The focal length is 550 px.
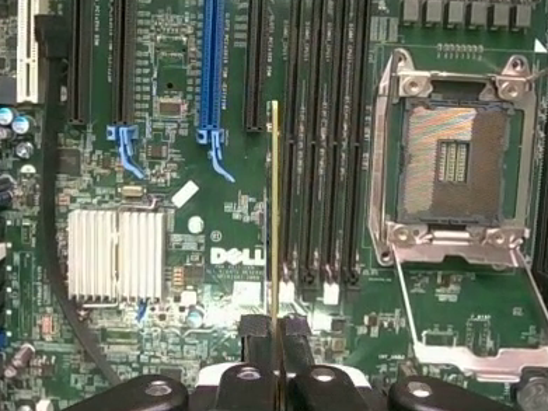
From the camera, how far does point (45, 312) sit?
0.876 ft

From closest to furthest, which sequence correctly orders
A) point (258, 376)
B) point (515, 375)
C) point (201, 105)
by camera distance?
point (258, 376), point (515, 375), point (201, 105)

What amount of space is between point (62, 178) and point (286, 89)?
114mm

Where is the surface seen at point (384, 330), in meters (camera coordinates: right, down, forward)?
(0.054, 0.061, 0.281)

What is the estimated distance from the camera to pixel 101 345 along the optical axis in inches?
10.69

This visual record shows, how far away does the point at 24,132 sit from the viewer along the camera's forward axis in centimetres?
24.4

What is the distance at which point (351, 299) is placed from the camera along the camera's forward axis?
0.267 metres

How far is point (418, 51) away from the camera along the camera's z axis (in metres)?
0.258

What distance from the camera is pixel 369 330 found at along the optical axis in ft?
0.919

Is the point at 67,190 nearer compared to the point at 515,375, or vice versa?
the point at 515,375

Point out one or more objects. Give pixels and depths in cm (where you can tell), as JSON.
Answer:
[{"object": "heatsink", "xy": [115, 248], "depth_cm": 25.7}, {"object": "open CPU socket", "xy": [451, 160], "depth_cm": 26.7}, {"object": "motherboard", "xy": [170, 59], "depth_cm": 25.1}, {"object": "ram", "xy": [274, 215]}]

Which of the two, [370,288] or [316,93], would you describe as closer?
[316,93]

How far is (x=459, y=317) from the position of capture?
0.926 ft

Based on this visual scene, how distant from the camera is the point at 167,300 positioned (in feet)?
0.886

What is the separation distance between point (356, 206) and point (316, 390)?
16.6 cm

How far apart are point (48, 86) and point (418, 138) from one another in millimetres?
171

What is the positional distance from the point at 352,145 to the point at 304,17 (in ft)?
0.207

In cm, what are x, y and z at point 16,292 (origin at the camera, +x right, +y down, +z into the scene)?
(-12.6, 4.2, 26.4)
